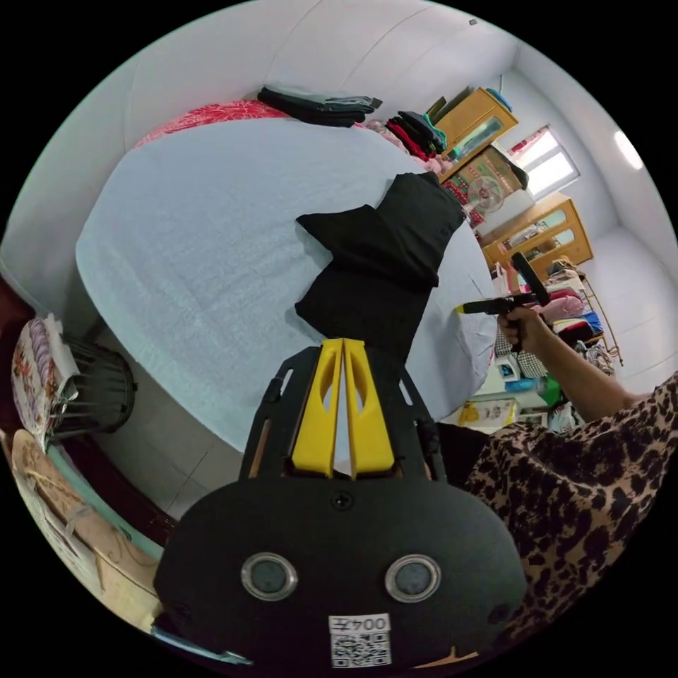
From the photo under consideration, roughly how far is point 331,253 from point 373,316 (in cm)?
14.0

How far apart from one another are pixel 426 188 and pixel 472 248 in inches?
14.40

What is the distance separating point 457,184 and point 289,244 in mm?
3535

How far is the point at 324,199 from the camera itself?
385 mm

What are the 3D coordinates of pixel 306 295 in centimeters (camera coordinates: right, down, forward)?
(-5.2, -7.5, 29.4)

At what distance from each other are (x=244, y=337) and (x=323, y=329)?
0.114 m

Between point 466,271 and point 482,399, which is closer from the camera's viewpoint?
point 466,271

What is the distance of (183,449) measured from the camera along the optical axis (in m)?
0.775

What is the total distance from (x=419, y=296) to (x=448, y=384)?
0.231m

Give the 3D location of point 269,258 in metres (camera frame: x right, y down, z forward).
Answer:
(-0.114, -0.139, 0.288)

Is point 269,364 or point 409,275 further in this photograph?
point 409,275

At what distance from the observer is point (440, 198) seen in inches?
29.07

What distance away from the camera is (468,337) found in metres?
0.537

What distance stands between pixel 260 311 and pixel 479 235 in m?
4.515

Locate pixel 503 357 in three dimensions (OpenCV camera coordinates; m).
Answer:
(1.403, 0.109, 1.375)

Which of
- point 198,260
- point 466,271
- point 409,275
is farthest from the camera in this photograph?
point 466,271

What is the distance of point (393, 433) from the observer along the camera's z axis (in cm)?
7.0

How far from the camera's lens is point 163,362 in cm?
18.9

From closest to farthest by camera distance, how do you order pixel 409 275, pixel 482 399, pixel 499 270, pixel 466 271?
pixel 409 275
pixel 466 271
pixel 482 399
pixel 499 270

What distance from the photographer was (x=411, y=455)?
62 millimetres

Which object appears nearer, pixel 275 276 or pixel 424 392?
pixel 275 276

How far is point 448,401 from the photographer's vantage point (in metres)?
0.440

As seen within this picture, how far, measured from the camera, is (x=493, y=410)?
162.0cm
